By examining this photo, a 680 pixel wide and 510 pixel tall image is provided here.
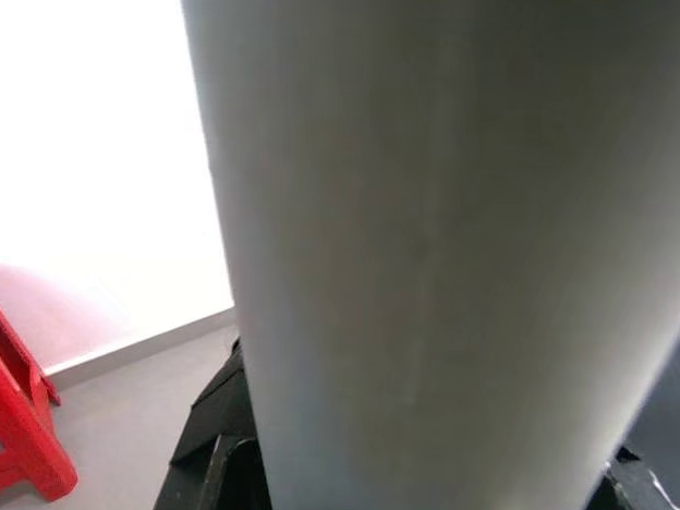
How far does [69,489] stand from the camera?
0.86 meters

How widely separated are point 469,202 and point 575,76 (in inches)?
0.52

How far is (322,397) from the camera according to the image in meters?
0.05

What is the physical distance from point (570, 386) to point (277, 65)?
0.151 feet

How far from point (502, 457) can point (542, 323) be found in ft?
0.07

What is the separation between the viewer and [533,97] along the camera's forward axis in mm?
36

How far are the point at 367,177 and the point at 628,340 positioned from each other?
0.03 m

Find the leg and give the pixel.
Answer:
[449,256]

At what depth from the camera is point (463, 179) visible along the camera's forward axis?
39mm

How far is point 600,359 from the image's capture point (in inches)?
1.91

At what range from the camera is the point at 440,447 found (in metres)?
0.05

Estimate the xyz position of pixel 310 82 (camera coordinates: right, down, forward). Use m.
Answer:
(-0.003, -0.015, 0.038)

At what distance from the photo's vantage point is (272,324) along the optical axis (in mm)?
52

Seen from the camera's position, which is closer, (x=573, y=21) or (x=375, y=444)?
(x=573, y=21)

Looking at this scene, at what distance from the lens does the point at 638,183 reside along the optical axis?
39 millimetres

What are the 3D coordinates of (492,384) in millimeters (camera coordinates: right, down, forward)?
(17, 14, 48)
